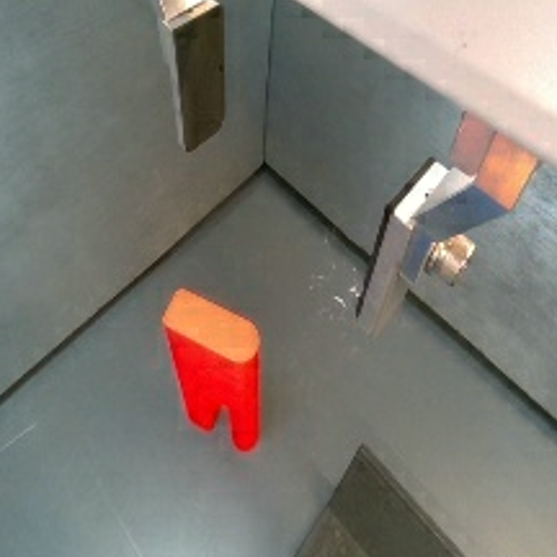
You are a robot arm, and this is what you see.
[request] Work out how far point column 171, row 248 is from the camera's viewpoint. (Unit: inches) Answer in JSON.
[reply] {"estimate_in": 14.3}
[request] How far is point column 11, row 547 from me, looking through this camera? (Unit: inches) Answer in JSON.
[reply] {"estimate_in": 9.7}
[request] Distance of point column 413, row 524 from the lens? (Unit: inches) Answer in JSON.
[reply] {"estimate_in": 9.3}
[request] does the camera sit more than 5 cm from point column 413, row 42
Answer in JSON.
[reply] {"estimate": true}
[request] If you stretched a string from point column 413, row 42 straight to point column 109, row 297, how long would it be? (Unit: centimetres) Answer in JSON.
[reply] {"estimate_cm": 30.6}
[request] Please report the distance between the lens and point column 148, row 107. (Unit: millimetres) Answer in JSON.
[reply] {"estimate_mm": 338}
